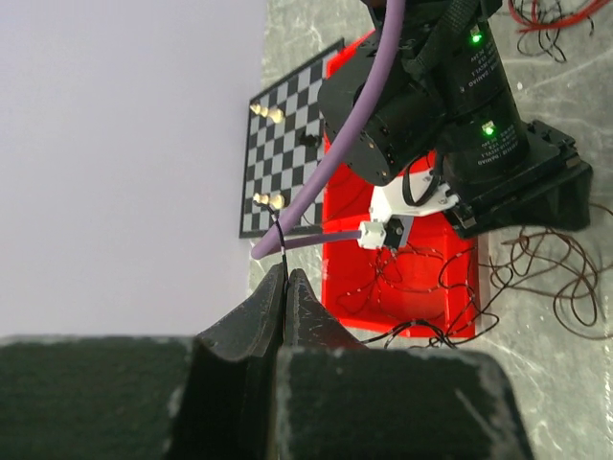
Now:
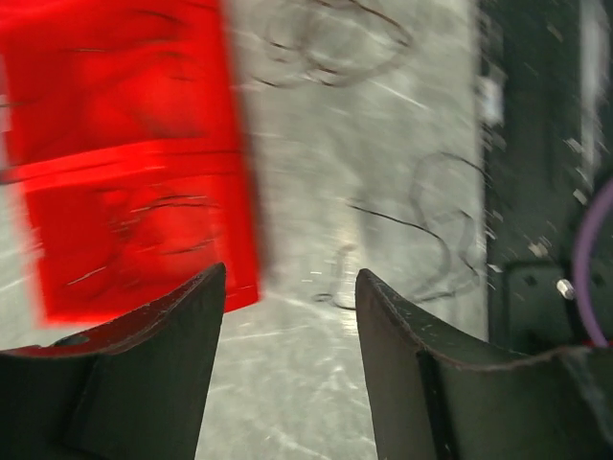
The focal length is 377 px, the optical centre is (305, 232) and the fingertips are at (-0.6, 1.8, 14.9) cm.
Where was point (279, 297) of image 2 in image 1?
[491, 342]
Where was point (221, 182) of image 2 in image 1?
[452, 241]
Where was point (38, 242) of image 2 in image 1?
[325, 269]
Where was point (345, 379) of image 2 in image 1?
[549, 436]
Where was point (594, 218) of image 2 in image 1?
out of view
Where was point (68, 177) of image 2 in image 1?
[350, 229]
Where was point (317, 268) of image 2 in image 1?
[527, 323]
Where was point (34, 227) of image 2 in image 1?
[325, 259]
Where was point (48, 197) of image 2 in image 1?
[336, 241]
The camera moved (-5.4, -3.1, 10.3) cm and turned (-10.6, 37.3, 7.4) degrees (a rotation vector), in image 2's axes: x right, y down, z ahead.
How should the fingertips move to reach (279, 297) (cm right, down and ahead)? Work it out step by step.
Match in image 1: (491, 342)
Lens distortion: small
Without the rotation = (491, 342) rotated by (10.6, -37.3, -7.4) degrees = (237, 254)
Parallax in y = 254 − 297 = -43 px
Pixels from centre = 254 − 232 = 22 px
Depth = (focal length × move down − pixels from centre × move ahead) / parallax = (377 × (-3.1) − 22 × 10.3) / (-43) = (-1168.7 − 226.6) / (-43) = -1395.3 / (-43) = 32.4 cm
Right of the camera = (x − centre x) × depth / focal length = (279 − 305) × 32.4 / 377 = -2.2 cm
Down from the camera = (y − centre y) × depth / focal length = (297 − 232) × 32.4 / 377 = 5.6 cm
Offset = (right, down, depth) − fingertips = (-2.2, 5.6, 32.4) − (-0.6, 1.8, 14.9) = (-1.6, 3.8, 17.5) cm
Between the fingers? no
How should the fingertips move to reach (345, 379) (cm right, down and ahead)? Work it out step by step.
Match in image 1: (549, 436)
Lens distortion: small
Without the rotation = (549, 436) rotated by (10.6, -37.3, -7.4) degrees = (285, 316)
Parallax in y = 316 − 379 = -63 px
Pixels from centre = 316 − 232 = 84 px
Depth = (focal length × move down − pixels from centre × move ahead) / parallax = (377 × (-3.1) − 84 × 10.3) / (-63) = (-1168.7 − 865.2) / (-63) = -2033.9 / (-63) = 32.3 cm
Right of the camera ≈ 3.5 cm
Down from the camera ≈ 12.8 cm
Offset = (right, down, depth) − fingertips = (3.5, 12.8, 32.3) − (-0.6, 1.8, 14.9) = (4.1, 11.0, 17.4) cm
Between the fingers? no
